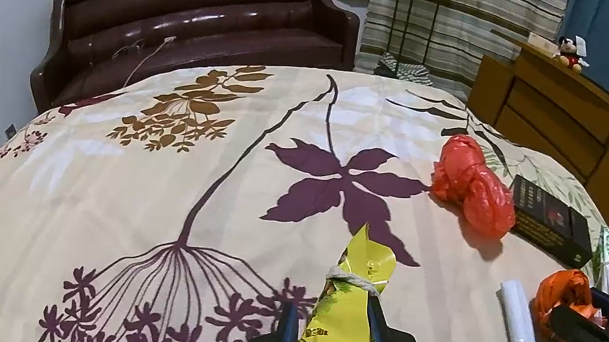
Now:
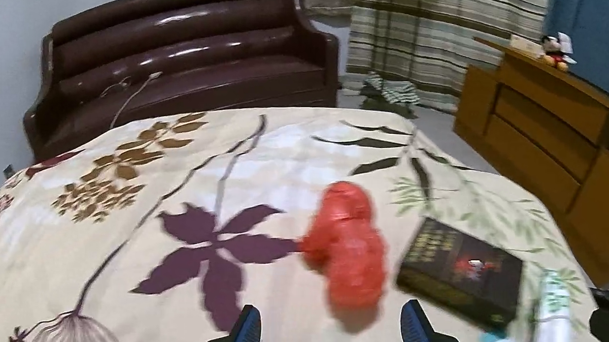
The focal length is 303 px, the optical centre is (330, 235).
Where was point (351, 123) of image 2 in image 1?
[416, 94]
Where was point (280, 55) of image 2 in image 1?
[297, 29]
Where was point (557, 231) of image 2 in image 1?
[594, 206]
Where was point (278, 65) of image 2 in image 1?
[296, 38]
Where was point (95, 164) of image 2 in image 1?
[156, 99]
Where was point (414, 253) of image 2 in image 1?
[521, 200]
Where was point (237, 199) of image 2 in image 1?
[351, 141]
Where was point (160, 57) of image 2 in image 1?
[175, 22]
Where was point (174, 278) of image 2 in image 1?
[310, 206]
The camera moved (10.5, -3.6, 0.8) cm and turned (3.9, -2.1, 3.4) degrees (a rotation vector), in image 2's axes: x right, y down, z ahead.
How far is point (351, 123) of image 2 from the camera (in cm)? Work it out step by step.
In image 1: (416, 94)
Lens distortion: too large to triangulate
Estimated depth ~ 42.1 cm
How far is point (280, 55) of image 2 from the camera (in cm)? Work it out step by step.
In image 1: (297, 29)
Lens distortion: too large to triangulate
Estimated depth ~ 180.2 cm
